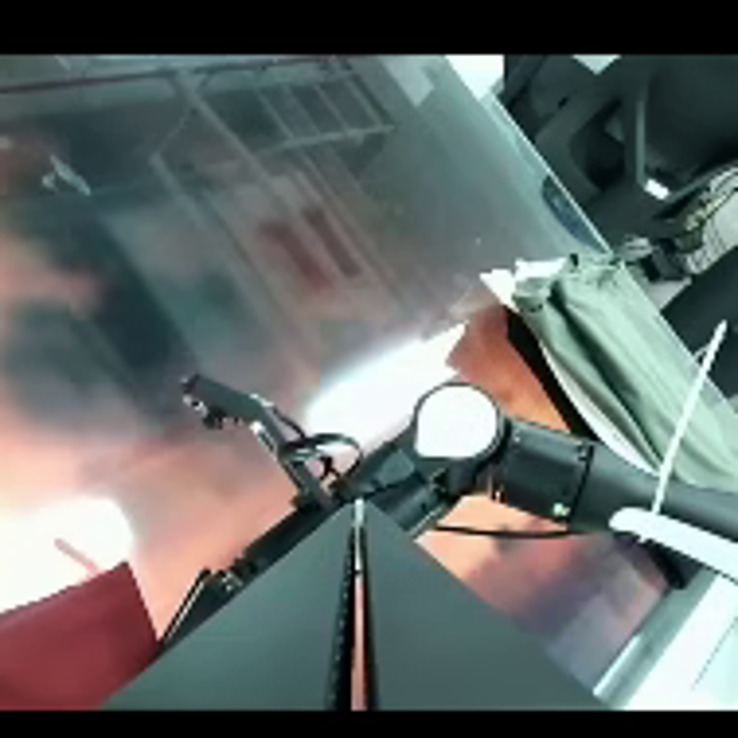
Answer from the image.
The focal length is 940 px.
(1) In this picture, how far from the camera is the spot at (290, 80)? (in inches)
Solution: The distance from the camera to the spot at (290, 80) is 37.9 inches.
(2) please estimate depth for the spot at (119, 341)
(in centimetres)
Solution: The spot at (119, 341) appears at a camera distance of 66.8 centimetres.
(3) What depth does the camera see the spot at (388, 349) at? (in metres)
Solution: The spot at (388, 349) appears at a camera distance of 0.842 metres.
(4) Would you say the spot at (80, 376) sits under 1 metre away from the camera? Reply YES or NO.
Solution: YES
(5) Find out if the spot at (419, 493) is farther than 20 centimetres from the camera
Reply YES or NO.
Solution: YES
